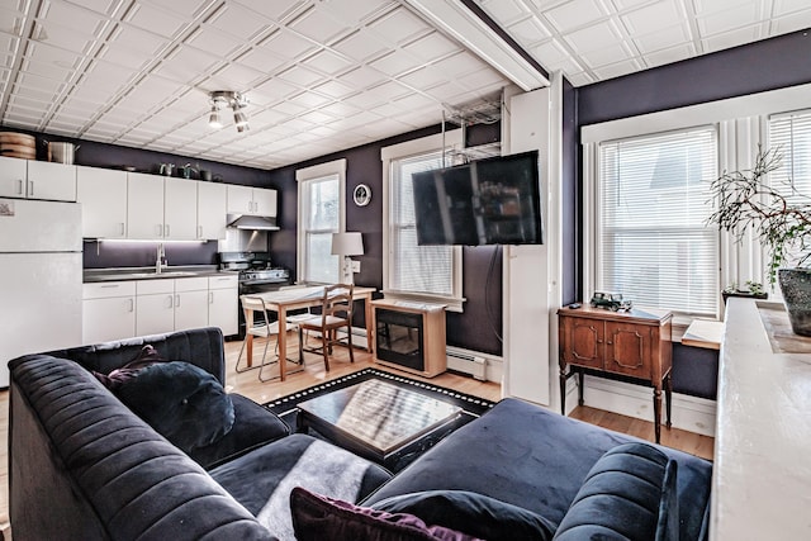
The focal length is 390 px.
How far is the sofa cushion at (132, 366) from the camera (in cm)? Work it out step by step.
Edges: (99, 381), (158, 352)
True size ≈ 30.0 cm
Size in the image = √((158 − 99)² + (381 − 352)²) = 66 px
Depth = focal length × true size ÷ size in the image = 390 × 30.0 ÷ 66 = 177.3 cm
